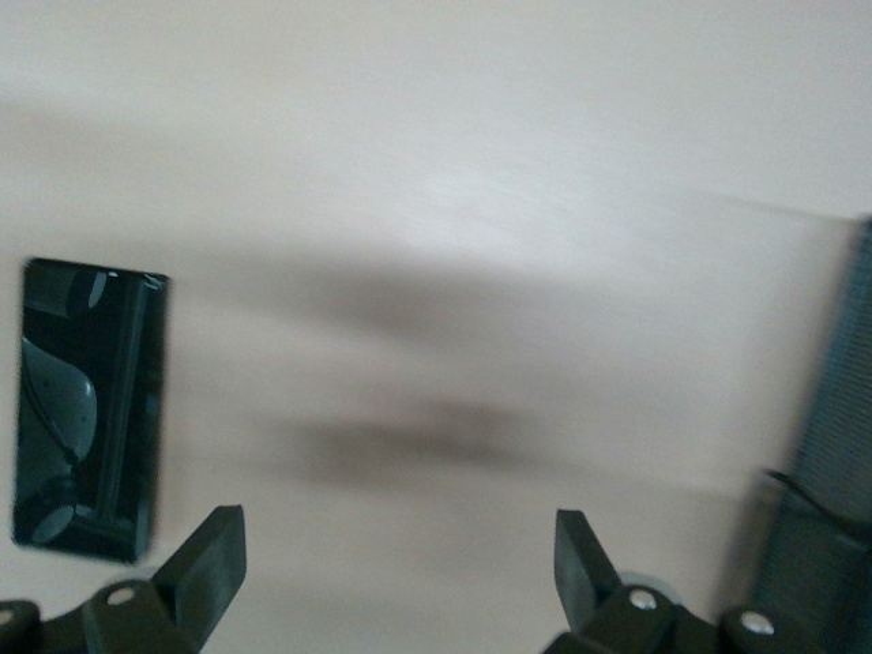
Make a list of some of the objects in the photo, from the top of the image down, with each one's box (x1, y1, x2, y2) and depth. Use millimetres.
1. dark mesh fabric object: [752, 221, 872, 654]; 236 mm
2. black smartphone: [12, 259, 169, 563]; 266 mm

